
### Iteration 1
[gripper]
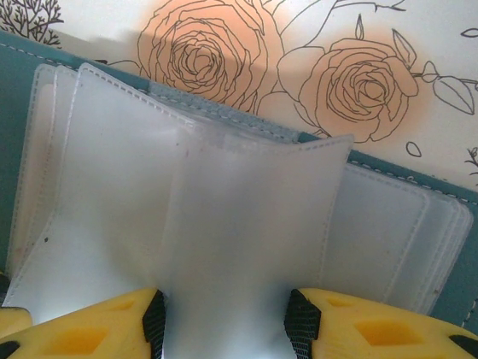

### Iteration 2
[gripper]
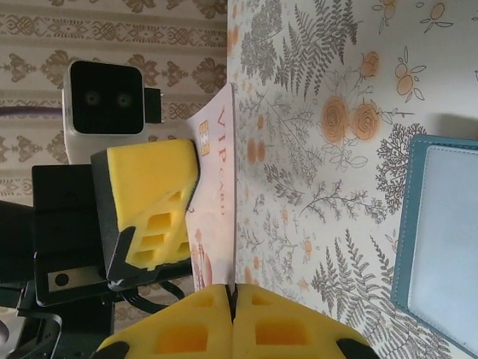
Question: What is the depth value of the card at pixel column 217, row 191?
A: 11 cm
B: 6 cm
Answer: A

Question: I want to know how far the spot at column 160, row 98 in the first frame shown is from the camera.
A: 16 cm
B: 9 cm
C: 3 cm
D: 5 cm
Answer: B

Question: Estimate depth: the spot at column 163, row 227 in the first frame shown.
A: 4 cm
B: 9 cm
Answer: B

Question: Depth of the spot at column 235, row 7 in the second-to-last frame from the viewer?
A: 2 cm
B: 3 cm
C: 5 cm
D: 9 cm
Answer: D

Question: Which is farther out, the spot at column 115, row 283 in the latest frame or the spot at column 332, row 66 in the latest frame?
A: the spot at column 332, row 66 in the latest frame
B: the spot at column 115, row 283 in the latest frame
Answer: A

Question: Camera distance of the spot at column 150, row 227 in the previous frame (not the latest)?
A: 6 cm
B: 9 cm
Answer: B

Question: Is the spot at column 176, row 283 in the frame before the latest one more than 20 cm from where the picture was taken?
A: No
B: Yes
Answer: A

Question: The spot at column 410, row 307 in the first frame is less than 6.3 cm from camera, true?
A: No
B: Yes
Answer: A

